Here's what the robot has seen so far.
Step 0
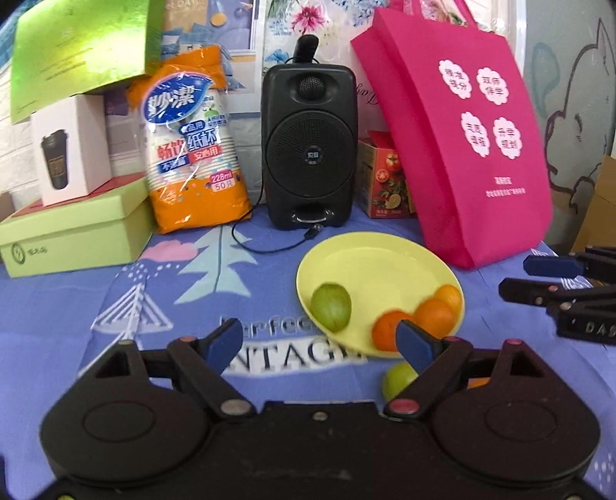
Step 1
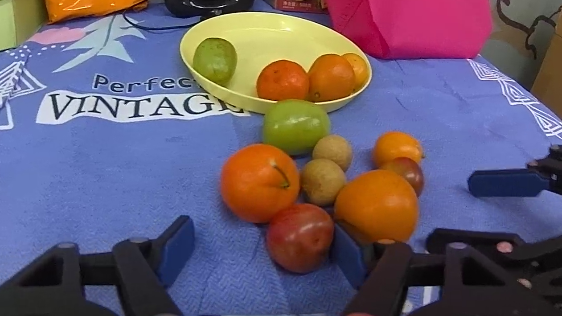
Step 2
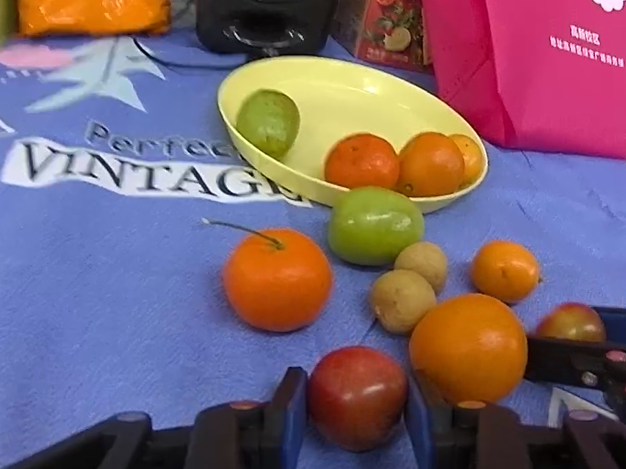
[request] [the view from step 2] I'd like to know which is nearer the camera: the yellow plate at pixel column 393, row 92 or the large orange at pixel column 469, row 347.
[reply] I'd say the large orange.
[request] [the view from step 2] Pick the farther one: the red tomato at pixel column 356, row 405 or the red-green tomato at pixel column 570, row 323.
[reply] It would be the red-green tomato.
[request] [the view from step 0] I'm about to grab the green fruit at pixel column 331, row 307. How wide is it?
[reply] Around 39 mm, I'd say.
